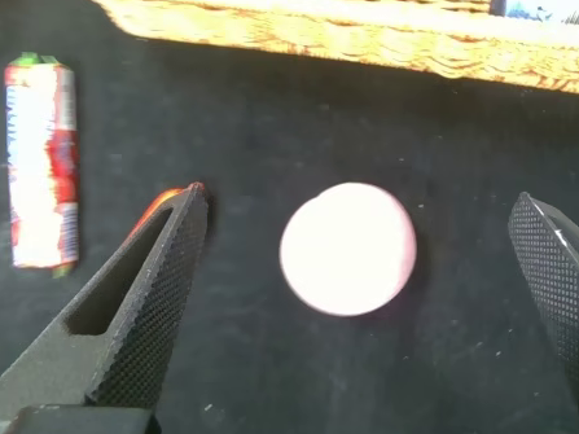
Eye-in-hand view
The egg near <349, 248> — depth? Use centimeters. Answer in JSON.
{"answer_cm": 21.2}
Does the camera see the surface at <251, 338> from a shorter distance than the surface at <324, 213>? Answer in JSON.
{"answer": false}
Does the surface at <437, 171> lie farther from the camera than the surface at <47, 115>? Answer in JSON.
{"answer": false}
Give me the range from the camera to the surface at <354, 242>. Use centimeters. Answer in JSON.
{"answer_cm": 21.2}
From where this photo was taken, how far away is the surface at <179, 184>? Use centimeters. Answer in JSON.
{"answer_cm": 27.3}
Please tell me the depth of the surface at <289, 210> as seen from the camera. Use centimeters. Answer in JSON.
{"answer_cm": 25.4}
